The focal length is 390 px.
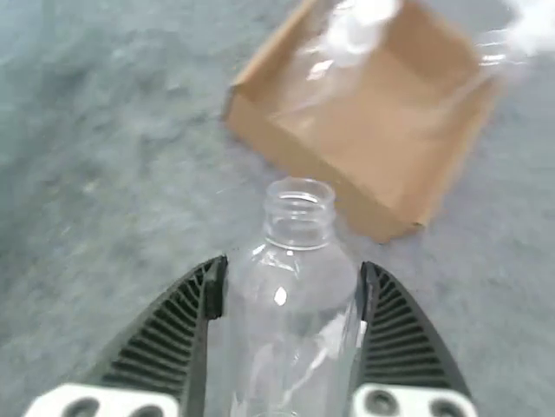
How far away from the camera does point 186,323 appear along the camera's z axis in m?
0.100

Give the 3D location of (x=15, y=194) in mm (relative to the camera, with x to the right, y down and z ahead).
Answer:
(-168, -9, 244)

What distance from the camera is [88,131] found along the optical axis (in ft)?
0.869

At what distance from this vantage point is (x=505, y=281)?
31.6 centimetres

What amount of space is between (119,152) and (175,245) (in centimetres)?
7.4

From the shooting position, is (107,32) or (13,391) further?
(107,32)

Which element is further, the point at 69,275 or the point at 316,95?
the point at 316,95

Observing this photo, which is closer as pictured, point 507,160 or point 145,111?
point 145,111

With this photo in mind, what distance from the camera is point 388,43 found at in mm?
342

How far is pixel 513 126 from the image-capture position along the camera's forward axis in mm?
360

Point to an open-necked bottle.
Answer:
(299, 221)

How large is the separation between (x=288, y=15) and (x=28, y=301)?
0.942 ft

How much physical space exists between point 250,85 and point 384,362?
20.8 centimetres

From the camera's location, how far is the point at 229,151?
286 mm

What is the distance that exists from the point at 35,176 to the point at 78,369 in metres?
0.122

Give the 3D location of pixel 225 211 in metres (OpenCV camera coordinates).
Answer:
(-0.042, 0.001, 0.274)

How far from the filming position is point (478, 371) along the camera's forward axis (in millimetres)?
289

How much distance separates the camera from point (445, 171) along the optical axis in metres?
0.269
